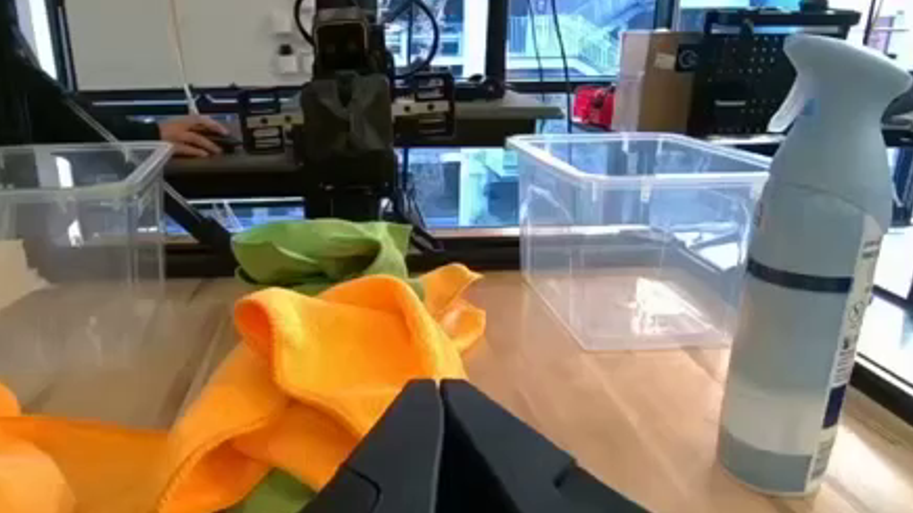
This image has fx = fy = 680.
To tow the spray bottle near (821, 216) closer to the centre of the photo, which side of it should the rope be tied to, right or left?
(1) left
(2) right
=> 1
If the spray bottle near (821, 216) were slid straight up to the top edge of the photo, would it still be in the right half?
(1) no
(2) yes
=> 2
